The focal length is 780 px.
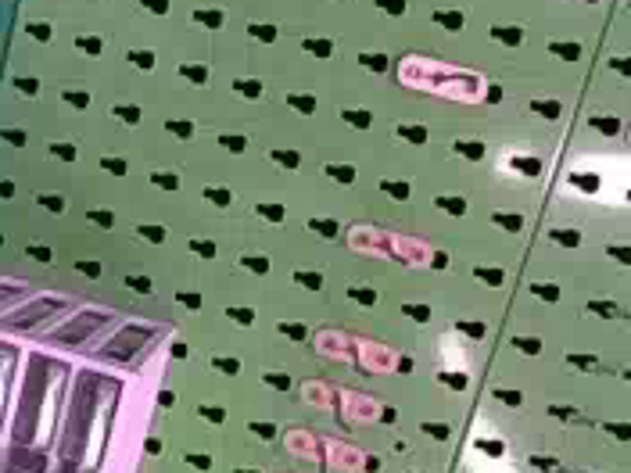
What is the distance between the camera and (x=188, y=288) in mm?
705

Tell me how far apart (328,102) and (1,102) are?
30.0 centimetres

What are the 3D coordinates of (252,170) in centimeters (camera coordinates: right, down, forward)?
(-5.8, -5.9, 69.2)

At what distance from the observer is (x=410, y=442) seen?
722mm

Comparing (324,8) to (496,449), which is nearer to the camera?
(324,8)

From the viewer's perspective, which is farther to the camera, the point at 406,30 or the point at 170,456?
the point at 170,456

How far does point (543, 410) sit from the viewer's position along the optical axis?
71.6 cm

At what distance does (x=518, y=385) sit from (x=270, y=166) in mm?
293

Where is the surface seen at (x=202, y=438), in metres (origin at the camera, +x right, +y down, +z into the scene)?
(-0.109, 0.192, 0.725)

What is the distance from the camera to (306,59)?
678 mm

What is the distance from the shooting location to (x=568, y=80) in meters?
0.679

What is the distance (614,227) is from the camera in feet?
2.279

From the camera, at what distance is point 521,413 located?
717mm

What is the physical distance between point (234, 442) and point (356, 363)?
0.452ft

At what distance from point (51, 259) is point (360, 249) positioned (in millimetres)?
286

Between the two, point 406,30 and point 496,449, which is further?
point 496,449

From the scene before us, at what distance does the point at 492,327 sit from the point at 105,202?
0.365m

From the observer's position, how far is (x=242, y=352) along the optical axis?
2.341ft

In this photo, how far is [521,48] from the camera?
0.676 metres

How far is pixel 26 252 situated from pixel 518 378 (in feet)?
1.519

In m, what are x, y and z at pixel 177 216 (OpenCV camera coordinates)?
(-0.128, -0.018, 0.698)
